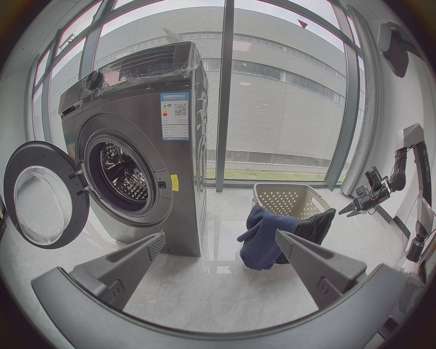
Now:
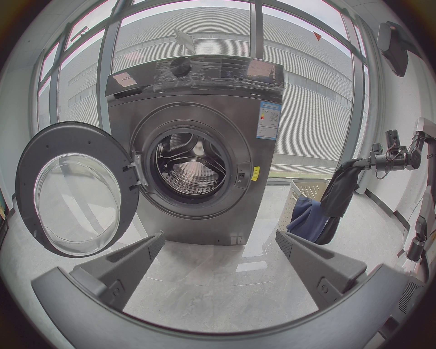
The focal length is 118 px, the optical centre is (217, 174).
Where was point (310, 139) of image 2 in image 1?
[297, 138]
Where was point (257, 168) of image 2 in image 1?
[174, 176]
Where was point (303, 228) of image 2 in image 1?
[261, 249]
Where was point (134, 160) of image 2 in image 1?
[80, 168]
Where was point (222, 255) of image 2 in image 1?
[174, 264]
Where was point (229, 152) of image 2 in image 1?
[142, 159]
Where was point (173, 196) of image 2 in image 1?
[117, 203]
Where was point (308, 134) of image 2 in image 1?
[294, 131]
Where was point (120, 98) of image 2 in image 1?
[66, 114]
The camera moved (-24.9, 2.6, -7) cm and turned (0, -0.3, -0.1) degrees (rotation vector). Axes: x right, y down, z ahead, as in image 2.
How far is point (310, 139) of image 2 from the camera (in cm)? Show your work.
Match in image 1: (297, 138)
Lens distortion: too large to triangulate
Depth ≈ 110.9 cm
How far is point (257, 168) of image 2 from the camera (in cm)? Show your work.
Match in image 1: (174, 176)
Lens distortion: small
Corrected for the turn = (174, 176) rotated by (0, 0.3, 0.1) degrees = (175, 176)
Shift in x = 175 - 257 = -82 px
Pixels from centre = 175 - 217 = -42 px
Depth = (focal length * move right - pixels from centre * move ahead) / shift = (118 * (-24.9) - (-42) * (-7)) / (-82) = (-2938.2 - 294) / (-82) = -3232.2 / (-82) = 39.4 cm
